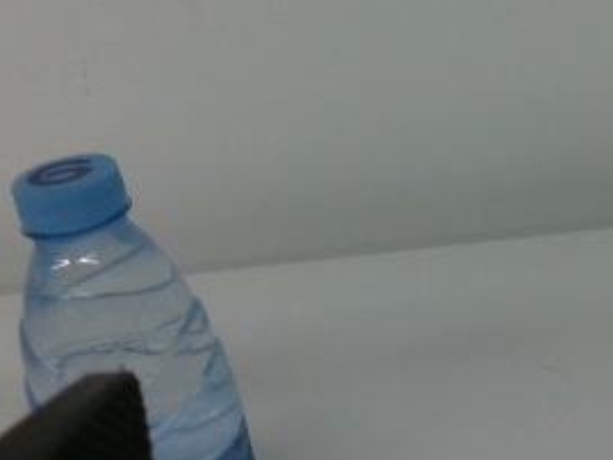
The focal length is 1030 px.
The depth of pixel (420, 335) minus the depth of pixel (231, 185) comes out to -0.148 meters.
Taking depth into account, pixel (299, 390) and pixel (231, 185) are 0.207 meters apart.
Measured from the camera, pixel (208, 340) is 0.360 meters away.
